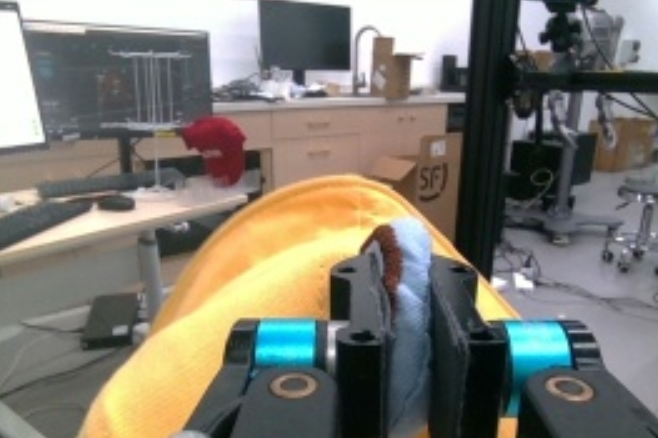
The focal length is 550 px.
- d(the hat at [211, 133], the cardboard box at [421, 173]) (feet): 5
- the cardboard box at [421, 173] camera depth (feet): 10
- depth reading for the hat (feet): 5
